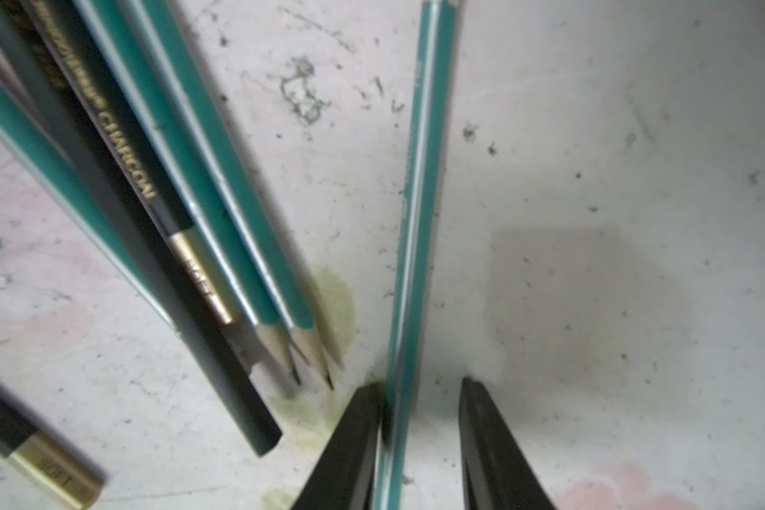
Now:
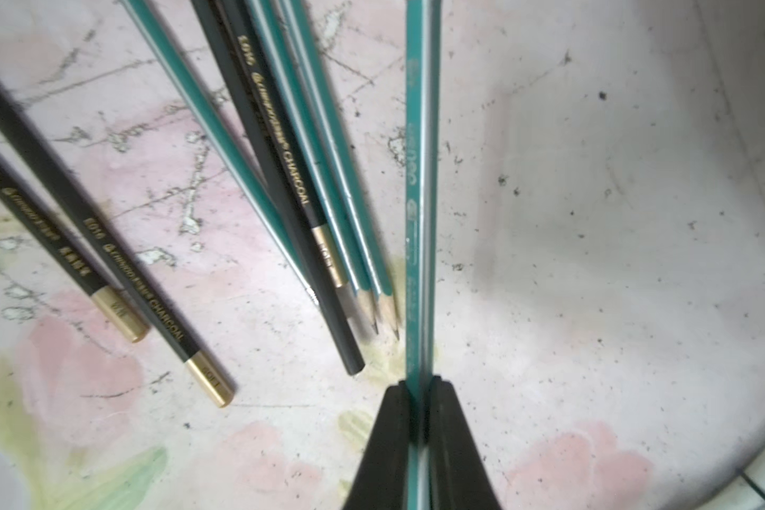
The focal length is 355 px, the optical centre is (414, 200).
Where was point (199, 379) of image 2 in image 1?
[36, 478]
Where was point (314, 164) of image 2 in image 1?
[155, 130]
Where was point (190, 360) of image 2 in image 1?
[15, 454]
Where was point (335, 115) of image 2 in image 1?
[184, 45]
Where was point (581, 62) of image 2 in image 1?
out of view
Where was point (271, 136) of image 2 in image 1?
[72, 87]
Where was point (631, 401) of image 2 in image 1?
[668, 431]
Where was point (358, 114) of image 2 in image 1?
[225, 42]
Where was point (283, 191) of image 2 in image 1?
[105, 179]
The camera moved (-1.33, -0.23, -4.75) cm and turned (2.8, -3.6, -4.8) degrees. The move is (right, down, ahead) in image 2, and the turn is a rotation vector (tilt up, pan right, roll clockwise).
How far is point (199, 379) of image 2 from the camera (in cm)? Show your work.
In image 1: (36, 478)
Lens distortion: small, but non-square pixels can throw off triangulation
Depth ≈ 14.6 cm
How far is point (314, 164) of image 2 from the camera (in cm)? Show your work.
In image 1: (155, 130)
Lens distortion: small
Corrected for the turn = (155, 130) rotated by (-2.8, 3.6, 4.8) degrees = (196, 131)
Parallax in x = 196 - 314 = -118 px
Pixels from centre = 196 - 414 = -218 px
Depth = (focal length · move right - pixels from centre · move ahead) / parallax = (355 · (-1.33) - (-218) · (-4.75)) / (-118) = (-472.15 - 1035.5) / (-118) = -1507.65 / (-118) = 12.8 cm
